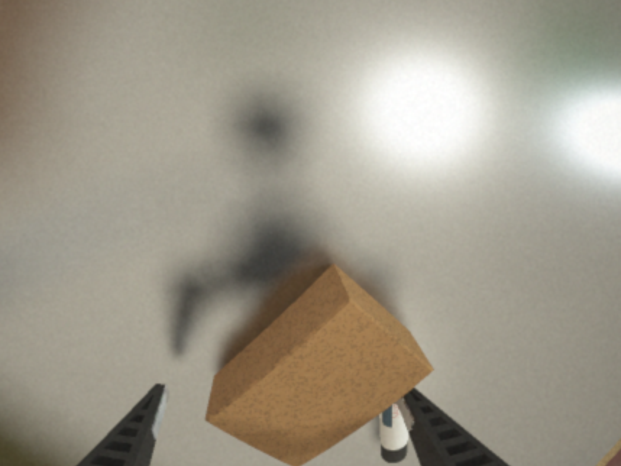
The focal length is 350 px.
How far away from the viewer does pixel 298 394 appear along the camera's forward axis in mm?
110

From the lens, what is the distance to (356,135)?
0.116 metres

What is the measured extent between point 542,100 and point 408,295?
4.02 inches

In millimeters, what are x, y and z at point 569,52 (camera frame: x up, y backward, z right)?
(79, -115, 124)

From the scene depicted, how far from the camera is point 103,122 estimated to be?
103 mm

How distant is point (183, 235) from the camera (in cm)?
11.9

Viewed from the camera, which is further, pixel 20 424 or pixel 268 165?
pixel 20 424

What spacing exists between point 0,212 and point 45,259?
0.031m

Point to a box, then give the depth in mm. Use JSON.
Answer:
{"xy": [316, 372], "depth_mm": 108}

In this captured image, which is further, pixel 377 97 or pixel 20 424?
pixel 20 424

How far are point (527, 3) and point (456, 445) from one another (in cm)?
17.2

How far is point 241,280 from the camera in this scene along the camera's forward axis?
0.126m

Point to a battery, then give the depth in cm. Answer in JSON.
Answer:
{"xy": [393, 434], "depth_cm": 14.4}

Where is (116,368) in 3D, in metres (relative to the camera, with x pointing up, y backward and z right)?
(-0.064, -0.133, -0.086)

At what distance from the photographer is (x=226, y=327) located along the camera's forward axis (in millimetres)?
132

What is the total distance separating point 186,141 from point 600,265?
0.717 feet

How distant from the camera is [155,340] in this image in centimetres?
13.0

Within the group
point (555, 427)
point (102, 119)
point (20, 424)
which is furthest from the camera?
point (555, 427)

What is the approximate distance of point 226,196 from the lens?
0.117 m
